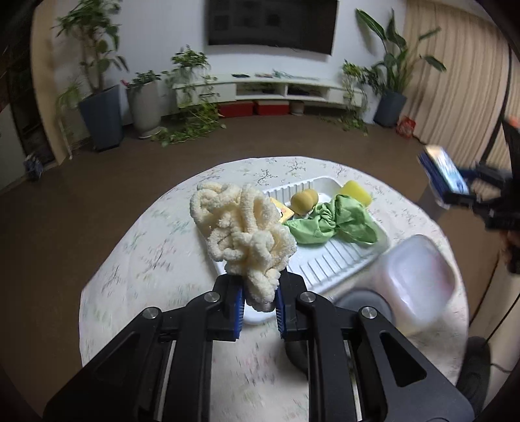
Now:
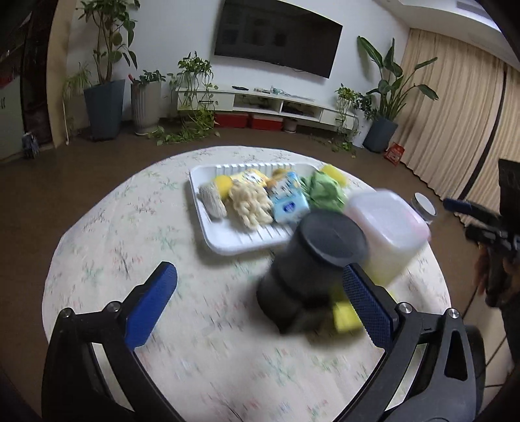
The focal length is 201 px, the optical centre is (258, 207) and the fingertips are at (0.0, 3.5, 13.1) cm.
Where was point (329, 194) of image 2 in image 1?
[356, 219]
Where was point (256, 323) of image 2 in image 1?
[286, 374]
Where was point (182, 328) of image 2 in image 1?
[220, 387]
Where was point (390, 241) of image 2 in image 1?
[417, 315]
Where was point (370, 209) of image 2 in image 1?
[399, 271]
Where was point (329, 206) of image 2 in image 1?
[356, 232]
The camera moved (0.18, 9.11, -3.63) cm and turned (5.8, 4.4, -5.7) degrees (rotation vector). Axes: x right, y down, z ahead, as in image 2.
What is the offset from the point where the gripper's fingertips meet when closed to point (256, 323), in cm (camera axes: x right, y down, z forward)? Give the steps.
Same point in image 1: (286, 374)
Lens distortion: too large to triangulate
Depth by eye ≈ 18.9 cm
Right of the camera ≈ -0.2 cm
Down from the camera ≈ 12.3 cm
Offset = (right, down, depth) - fingertips = (-0.2, 12.3, 18.9) - (0.0, 3.5, 13.1) = (-0.2, 8.8, 5.8) cm
Is that point where the fingertips would close? no
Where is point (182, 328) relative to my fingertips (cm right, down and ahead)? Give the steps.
Same point in image 1: (220, 387)
Lens distortion: too large to triangulate
Depth by eye ≈ 16.7 cm
Right of the camera ≈ -7.8 cm
Down from the camera ≈ 12.4 cm
Offset = (right, down, depth) - fingertips = (-7.8, 12.4, 16.7) - (0.0, 3.5, 13.1) = (-7.8, 8.9, 3.6) cm
Is that point where the fingertips would close? no
